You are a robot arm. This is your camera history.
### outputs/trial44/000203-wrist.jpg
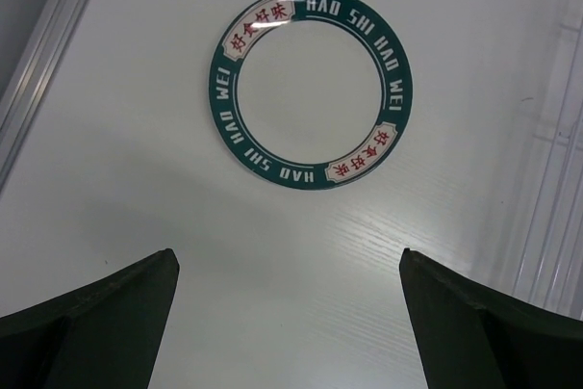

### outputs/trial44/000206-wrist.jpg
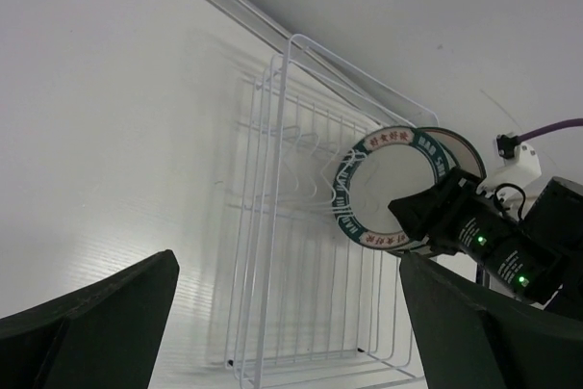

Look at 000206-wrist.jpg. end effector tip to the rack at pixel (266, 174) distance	382 millimetres
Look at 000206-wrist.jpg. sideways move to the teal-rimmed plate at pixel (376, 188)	Right: 116 millimetres
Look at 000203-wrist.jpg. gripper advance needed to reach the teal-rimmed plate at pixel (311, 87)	230 millimetres
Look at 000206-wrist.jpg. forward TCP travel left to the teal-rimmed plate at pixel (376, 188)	301 millimetres
